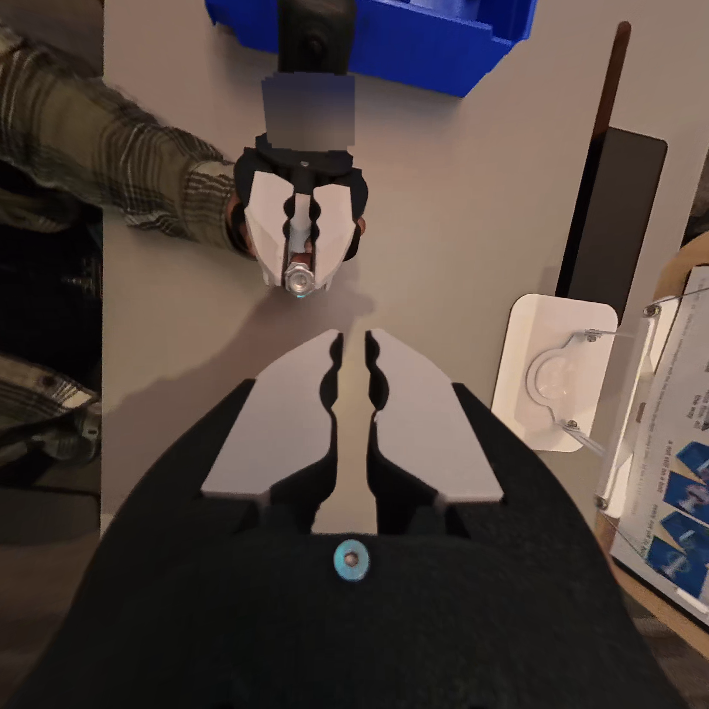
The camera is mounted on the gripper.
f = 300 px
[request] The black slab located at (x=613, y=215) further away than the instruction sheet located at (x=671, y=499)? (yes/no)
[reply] yes
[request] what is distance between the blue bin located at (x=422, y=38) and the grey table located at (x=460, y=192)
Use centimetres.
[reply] 15.3 centimetres
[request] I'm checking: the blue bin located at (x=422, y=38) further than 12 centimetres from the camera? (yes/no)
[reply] yes
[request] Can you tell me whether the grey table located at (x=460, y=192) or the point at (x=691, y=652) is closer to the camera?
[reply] the grey table located at (x=460, y=192)
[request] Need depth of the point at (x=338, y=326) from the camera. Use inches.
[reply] 15.4 inches
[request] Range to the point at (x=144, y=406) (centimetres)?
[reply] 37.7 centimetres
